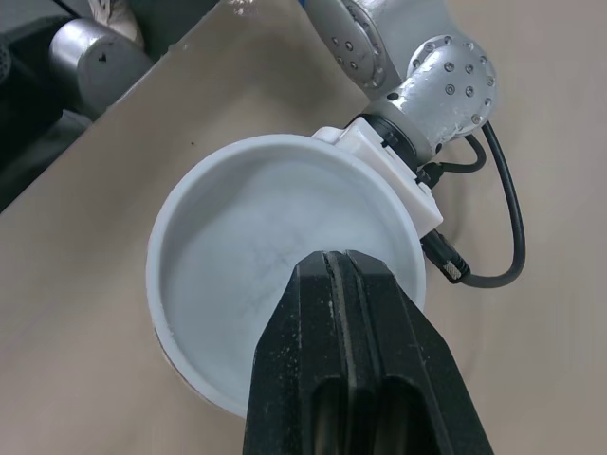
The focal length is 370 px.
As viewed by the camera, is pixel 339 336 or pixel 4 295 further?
pixel 4 295

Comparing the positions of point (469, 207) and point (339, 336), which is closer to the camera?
point (339, 336)

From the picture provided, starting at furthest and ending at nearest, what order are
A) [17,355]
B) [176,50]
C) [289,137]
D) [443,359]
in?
[176,50], [17,355], [289,137], [443,359]

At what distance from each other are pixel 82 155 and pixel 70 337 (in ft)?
0.33

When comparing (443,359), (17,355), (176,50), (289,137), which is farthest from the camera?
(176,50)

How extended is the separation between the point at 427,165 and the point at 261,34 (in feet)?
0.47

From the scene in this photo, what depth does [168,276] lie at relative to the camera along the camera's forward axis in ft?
0.31

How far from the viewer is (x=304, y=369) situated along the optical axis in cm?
5.7

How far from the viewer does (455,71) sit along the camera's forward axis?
19.3 cm

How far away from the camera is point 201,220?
0.10 metres

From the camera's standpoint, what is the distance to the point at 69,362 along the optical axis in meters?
0.19

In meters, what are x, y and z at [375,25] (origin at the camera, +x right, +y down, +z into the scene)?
(0.037, -0.108, 0.195)

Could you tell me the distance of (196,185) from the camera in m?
0.09

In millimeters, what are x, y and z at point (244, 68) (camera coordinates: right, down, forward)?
(-40, -105, 242)

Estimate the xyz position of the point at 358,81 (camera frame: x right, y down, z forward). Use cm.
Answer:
(3.4, -9.5, 23.8)

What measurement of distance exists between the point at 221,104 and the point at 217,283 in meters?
0.17

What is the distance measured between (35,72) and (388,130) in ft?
1.07

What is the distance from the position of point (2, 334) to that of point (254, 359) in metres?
0.19

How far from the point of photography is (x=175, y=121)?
225 mm

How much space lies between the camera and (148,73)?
8.94 inches

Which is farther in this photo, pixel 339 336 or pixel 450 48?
pixel 450 48

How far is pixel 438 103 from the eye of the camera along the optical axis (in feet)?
0.63

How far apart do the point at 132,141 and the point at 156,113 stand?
0.02m
